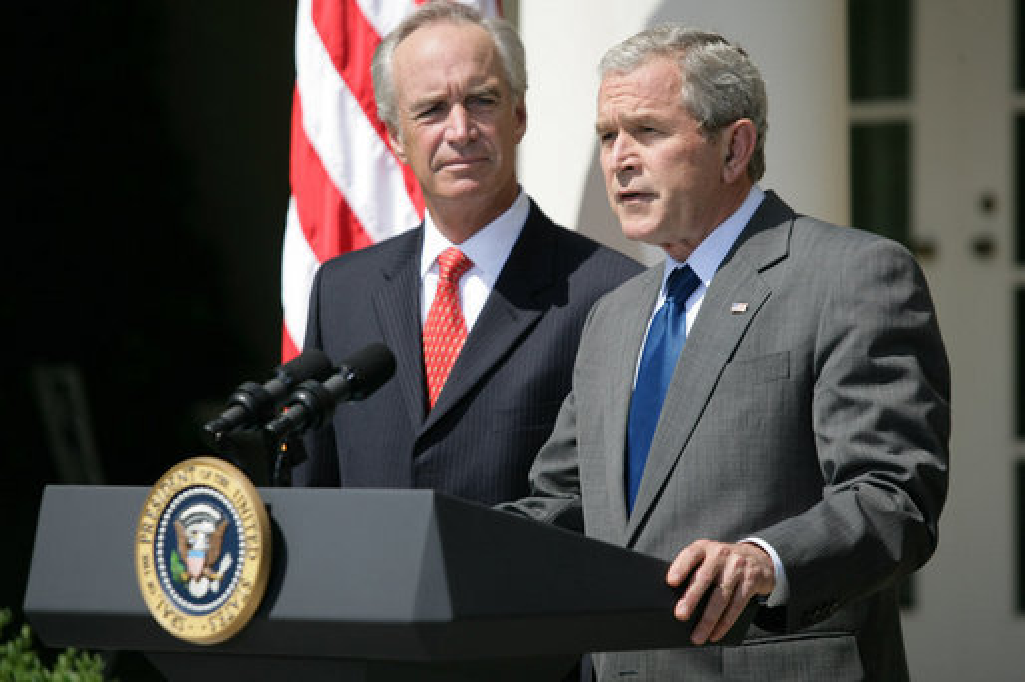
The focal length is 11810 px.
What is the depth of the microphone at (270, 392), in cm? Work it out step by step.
Opposite edges: (210, 439), (321, 352)
Actual span across the view ≈ 15.0 cm
Span in the image = √((321 - 210)² + (439 - 352)²) = 141 px
Depth = focal length × actual span / span in the image = 11810 × 15.0 / 141 = 1256.4 cm
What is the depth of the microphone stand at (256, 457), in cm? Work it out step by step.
Opposite edges: (209, 443), (303, 450)
Actual span across the view ≈ 10.0 cm
Span in the image = √((303 - 209)² + (450 - 443)²) = 94 px
Depth = focal length × actual span / span in the image = 11810 × 10.0 / 94 = 1256.4 cm
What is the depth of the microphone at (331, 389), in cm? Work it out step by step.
Opposite edges: (264, 431), (394, 355)
Actual span across the view ≈ 16.0 cm
Span in the image = √((394 - 264)² + (431 - 355)²) = 151 px
Depth = focal length × actual span / span in the image = 11810 × 16.0 / 151 = 1251.4 cm
